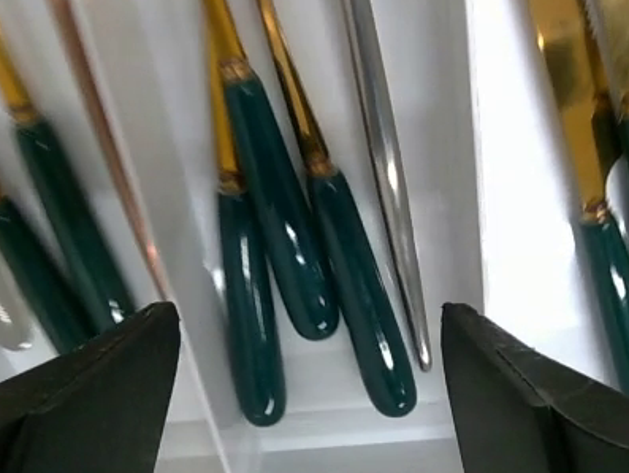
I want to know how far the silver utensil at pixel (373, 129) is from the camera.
Approximately 6.4in.
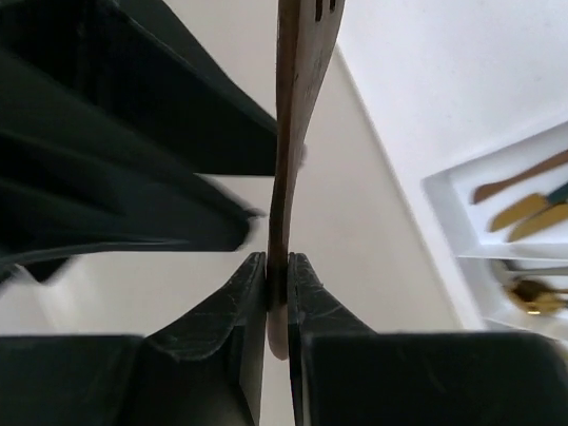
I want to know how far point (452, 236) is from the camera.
Approximately 19.1in.
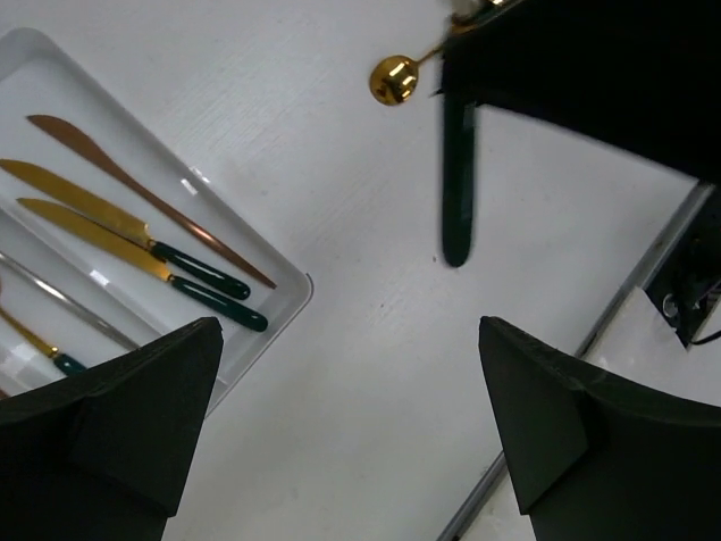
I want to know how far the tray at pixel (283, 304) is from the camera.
Approximately 14.9in.
